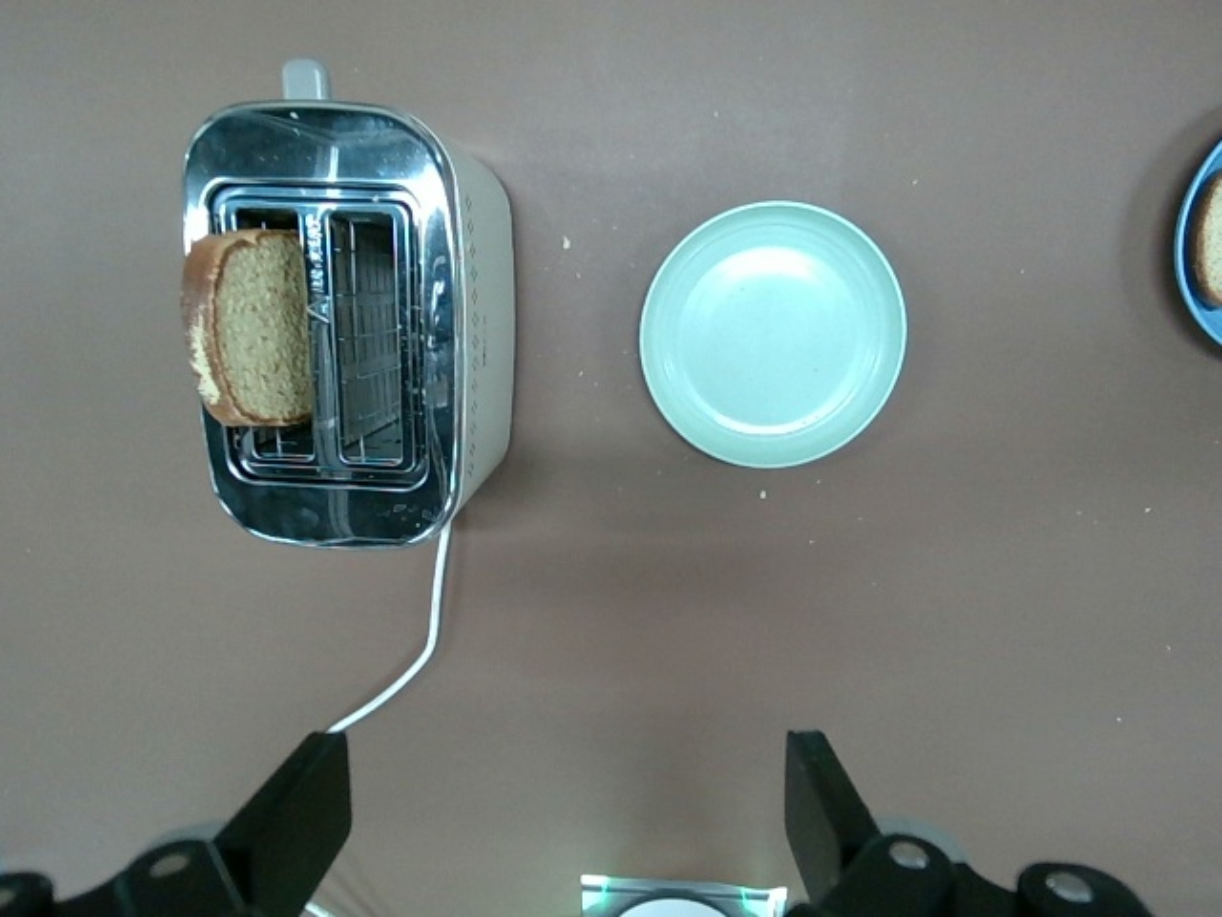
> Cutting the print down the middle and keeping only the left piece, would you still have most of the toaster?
yes
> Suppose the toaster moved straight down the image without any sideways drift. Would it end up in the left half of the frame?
yes
